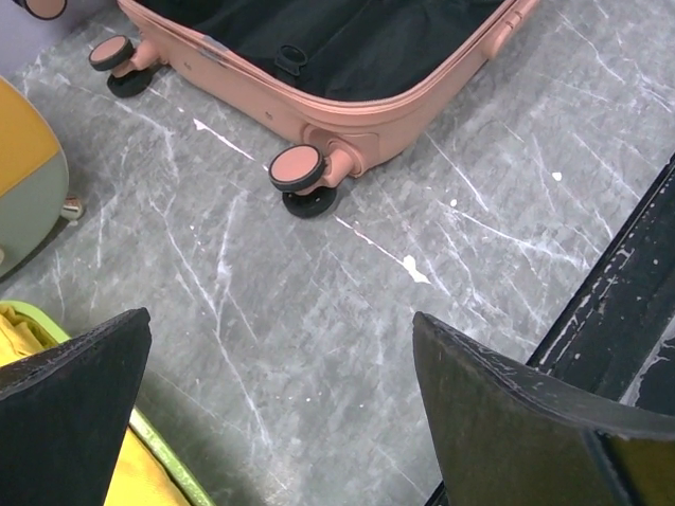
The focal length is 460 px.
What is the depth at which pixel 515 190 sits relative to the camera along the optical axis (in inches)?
18.29

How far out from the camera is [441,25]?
0.538m

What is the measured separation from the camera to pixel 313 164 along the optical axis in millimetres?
418

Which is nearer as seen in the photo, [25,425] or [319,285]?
[25,425]

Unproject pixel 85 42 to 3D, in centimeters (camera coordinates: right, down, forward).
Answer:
(-34.4, -28.7, 59.4)

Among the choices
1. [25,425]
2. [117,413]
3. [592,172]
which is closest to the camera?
[25,425]

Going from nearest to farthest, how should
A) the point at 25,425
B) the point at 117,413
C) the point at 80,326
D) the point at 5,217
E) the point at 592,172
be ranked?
the point at 25,425 < the point at 117,413 < the point at 5,217 < the point at 80,326 < the point at 592,172

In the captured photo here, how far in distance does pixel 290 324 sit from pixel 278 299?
0.028 m

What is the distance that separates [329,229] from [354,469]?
217 millimetres

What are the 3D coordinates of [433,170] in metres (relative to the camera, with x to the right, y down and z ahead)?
(0.098, -0.084, 0.479)

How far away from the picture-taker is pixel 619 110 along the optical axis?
0.502 m

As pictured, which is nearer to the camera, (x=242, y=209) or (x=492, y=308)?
(x=492, y=308)

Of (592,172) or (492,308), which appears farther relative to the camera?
(592,172)

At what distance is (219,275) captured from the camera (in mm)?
436

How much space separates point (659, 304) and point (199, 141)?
18.62 inches

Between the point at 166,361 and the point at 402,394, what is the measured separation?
209 millimetres

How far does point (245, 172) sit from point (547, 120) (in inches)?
12.79

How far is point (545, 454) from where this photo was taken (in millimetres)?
70

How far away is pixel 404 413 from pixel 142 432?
0.203 meters

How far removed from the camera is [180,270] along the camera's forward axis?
441mm

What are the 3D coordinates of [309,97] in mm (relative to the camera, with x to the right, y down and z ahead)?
(-23, -127, 375)

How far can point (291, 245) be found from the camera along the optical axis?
0.448 m

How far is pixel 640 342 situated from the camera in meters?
0.395
